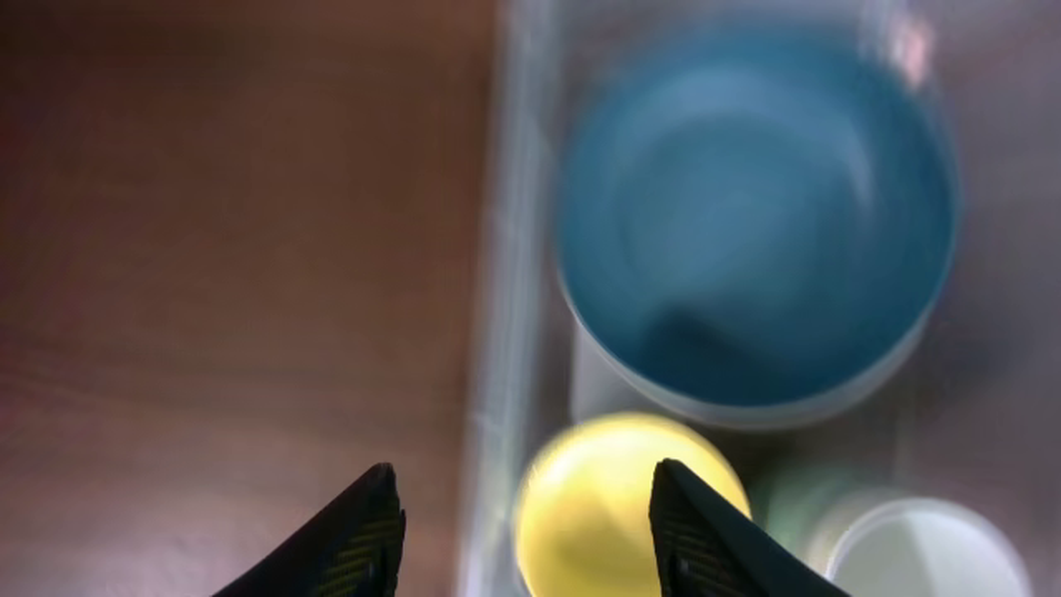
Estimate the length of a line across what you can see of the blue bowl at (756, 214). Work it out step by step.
Physical size ~ 20.3 cm
Opposite edges: (557, 216), (957, 216)
Size in the image = 957 - 557 = 400 px
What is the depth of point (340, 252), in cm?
36.7
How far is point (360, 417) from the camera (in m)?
0.359
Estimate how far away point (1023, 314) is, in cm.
34.7
